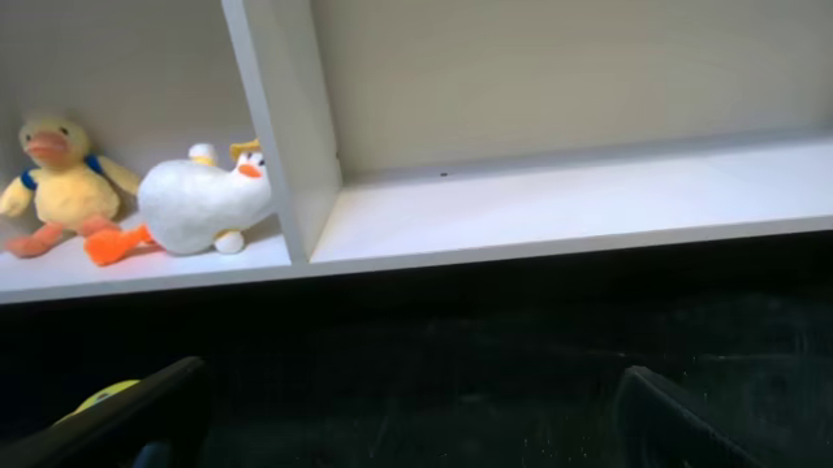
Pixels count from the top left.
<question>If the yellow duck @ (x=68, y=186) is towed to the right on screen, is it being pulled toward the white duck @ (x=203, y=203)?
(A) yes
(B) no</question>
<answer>A</answer>
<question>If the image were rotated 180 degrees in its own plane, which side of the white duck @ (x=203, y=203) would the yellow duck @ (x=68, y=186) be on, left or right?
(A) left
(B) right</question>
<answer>B</answer>
